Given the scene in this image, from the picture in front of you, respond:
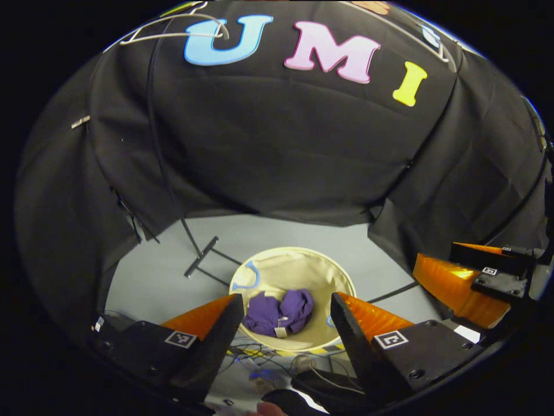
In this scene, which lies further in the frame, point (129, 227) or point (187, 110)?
point (129, 227)

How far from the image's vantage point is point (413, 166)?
0.672m

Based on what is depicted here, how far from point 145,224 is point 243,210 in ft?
1.782

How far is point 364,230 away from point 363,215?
15.1 cm

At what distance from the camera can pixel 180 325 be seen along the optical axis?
80 mm

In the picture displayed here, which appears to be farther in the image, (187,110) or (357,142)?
(357,142)

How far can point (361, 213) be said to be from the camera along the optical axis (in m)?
0.943

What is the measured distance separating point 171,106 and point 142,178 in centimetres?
40.7

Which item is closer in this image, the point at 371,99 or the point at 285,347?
the point at 285,347

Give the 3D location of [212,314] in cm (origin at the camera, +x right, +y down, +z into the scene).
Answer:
(-4.6, 8.2, 10.1)

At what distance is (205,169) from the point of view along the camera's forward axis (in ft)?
2.372

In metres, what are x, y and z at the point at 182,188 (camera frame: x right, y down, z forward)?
(-0.442, -0.103, 0.780)

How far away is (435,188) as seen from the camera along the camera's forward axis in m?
0.664

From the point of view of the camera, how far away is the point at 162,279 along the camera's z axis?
0.677m

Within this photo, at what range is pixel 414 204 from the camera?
2.434 feet

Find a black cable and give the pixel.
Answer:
(397, 292)

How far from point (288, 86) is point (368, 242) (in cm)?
100.3

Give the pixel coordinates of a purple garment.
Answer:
(279, 313)

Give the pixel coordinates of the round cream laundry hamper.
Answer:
(317, 266)

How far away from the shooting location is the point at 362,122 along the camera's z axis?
21.76 inches
